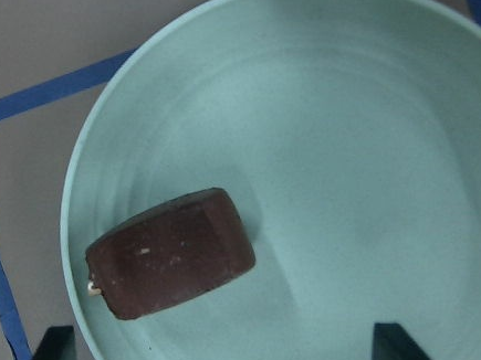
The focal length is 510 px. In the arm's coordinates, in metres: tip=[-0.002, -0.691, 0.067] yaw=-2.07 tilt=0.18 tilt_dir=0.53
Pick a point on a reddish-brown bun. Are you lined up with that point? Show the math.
Reddish-brown bun: pixel (169, 253)
Spot straight below the gripper: (232, 285)
Error right in the image ~ -0.020 m
Error up in the image ~ 0.022 m
Image right, in the arm's axes = (cos(yaw), sin(yaw)) = (cos(-2.07), sin(-2.07)) = (-0.479, -0.878)
Image up, in the arm's axes = (-sin(yaw), cos(yaw)) = (0.878, -0.479)
Move = error right * image right + error up * image up = -0.020 * (-0.479, -0.878) + 0.022 * (0.878, -0.479) = (0.029, 0.007) m
Goal = tip + move = (-0.002, -0.691) + (0.029, 0.007) = (0.027, -0.684) m
Length of the move = sqrt(0.029**2 + 0.007**2) = 0.030 m
Lined up (within 0.02 m)? 0.030 >= 0.02, so no
